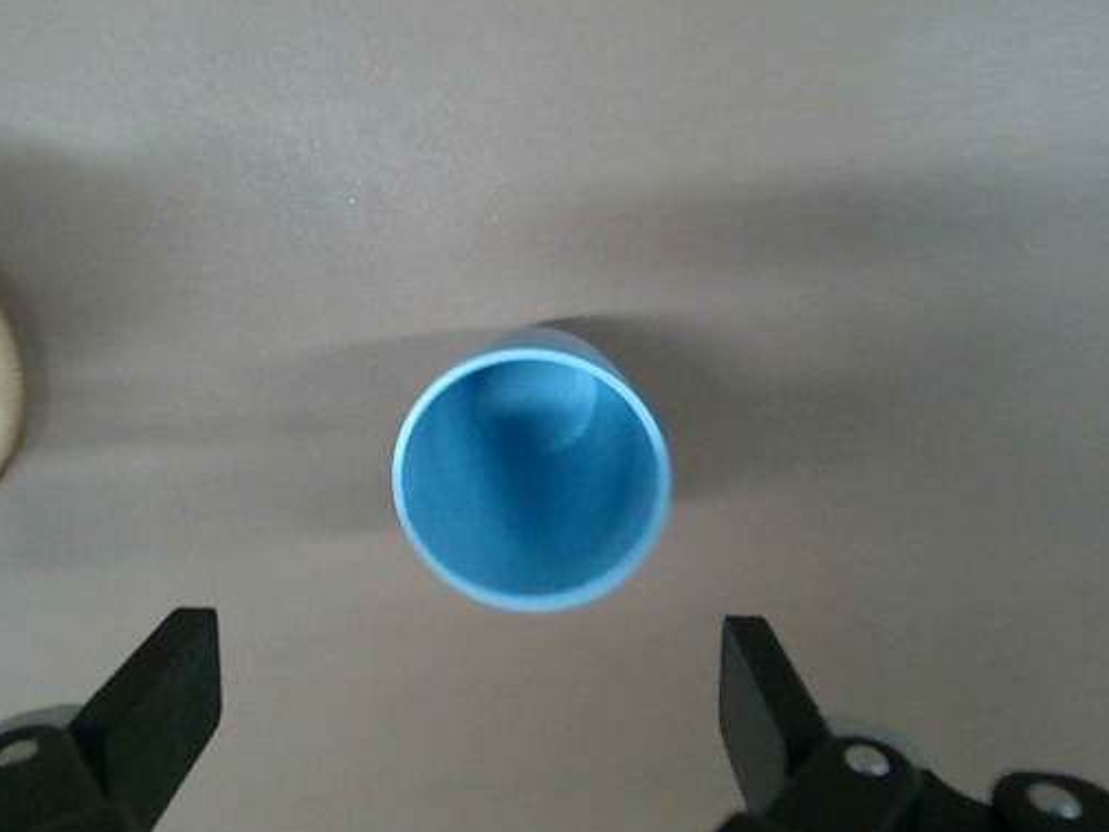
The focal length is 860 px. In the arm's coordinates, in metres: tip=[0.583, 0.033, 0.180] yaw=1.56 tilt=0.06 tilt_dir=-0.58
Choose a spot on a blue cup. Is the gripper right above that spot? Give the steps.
Blue cup: pixel (531, 463)
Spot straight below the gripper: (515, 431)
Offset right in the picture ≈ 0.006 m
Offset up in the picture ≈ -0.012 m
Picture right, in the arm's axes = (cos(yaw), sin(yaw)) = (cos(1.56), sin(1.56)) = (0.011, 1.000)
Picture up, in the arm's axes = (-sin(yaw), cos(yaw)) = (-1.000, 0.011)
Move = offset right × picture right + offset up × picture up = 0.006 × (0.011, 1.000) + (-0.012) × (-1.000, 0.011) = (0.012, 0.006) m
Goal = tip + move = (0.583, 0.033) + (0.012, 0.006) = (0.595, 0.039) m
Distance to move = √(0.012² + 0.006²) = 0.013 m
Lined up (within 0.02 m)? 0.013 < 0.02, so yes
